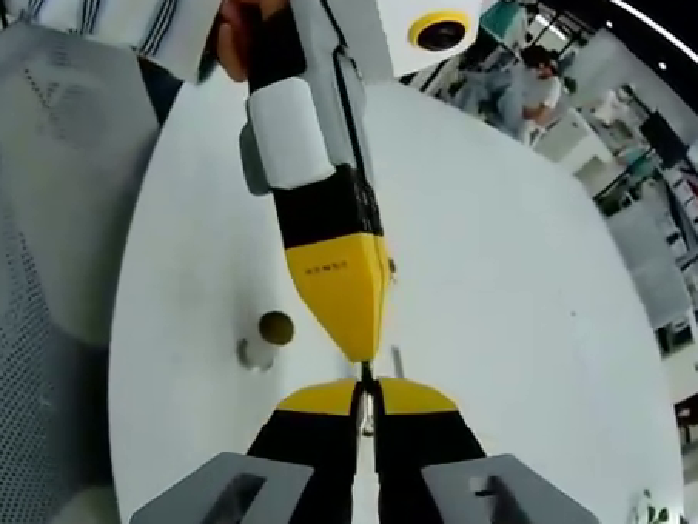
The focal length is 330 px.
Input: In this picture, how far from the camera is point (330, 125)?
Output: 88 millimeters
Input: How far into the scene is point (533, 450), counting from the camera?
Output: 268 millimeters
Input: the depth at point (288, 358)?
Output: 223 millimeters
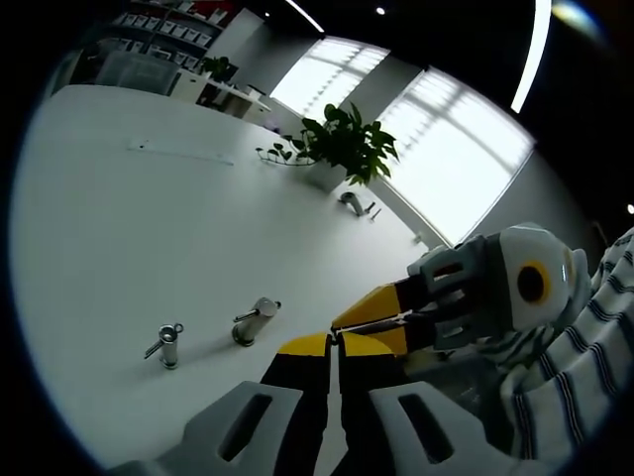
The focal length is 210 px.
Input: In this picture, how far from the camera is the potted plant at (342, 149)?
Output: 699 millimeters
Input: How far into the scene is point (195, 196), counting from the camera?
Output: 293 millimeters
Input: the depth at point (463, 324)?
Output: 121 millimeters
